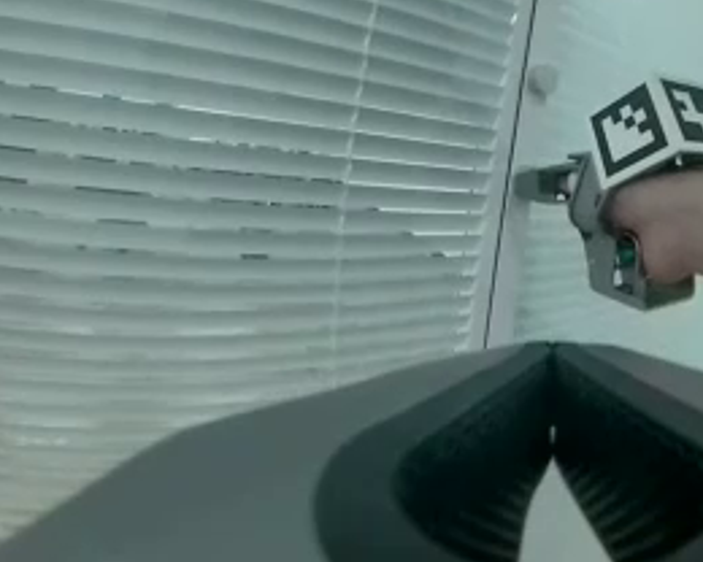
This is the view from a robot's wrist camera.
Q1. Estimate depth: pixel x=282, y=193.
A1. 13.4 inches, roughly.

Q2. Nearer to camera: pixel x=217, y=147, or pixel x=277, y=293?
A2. Pixel x=217, y=147 is nearer the lens.

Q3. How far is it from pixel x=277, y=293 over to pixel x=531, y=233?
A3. Approximately 9.8 inches.

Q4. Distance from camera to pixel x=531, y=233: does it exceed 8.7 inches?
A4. Yes.

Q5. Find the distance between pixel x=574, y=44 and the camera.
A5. Roughly 12.9 inches from the viewpoint.

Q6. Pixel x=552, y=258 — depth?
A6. It's about 16.3 inches away.

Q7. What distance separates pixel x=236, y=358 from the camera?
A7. Depth: 15.0 inches.

